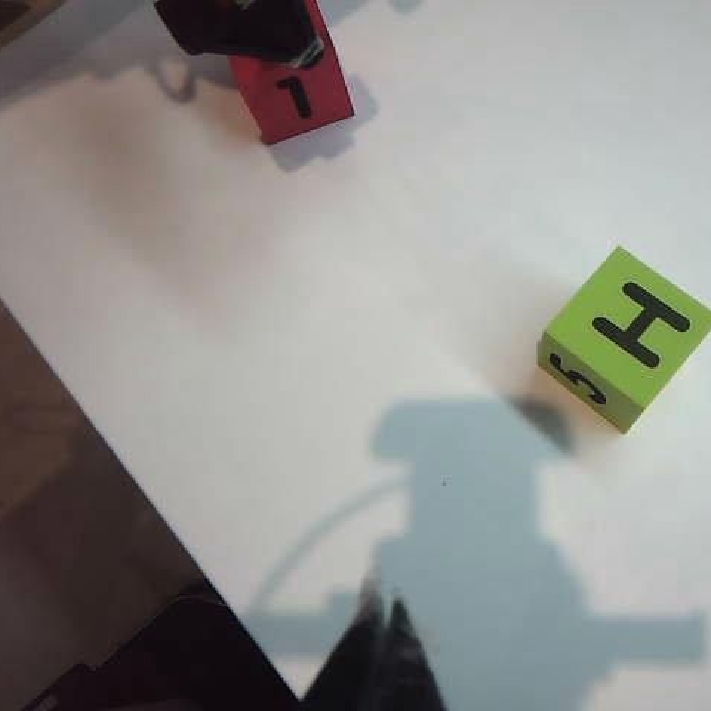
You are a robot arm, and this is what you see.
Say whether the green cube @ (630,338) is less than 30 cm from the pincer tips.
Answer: Yes.
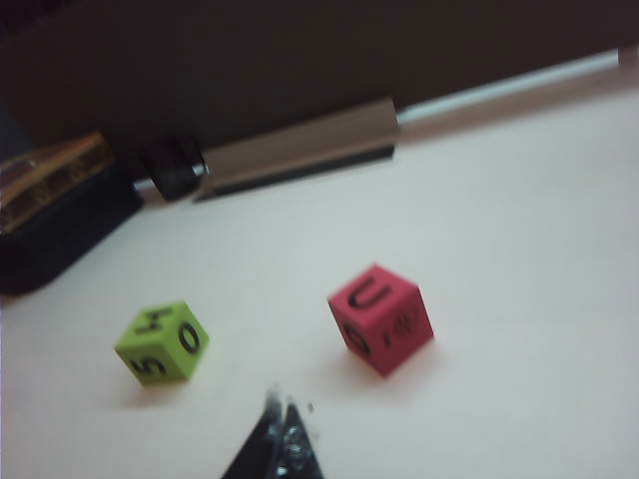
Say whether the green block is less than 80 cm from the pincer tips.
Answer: Yes.
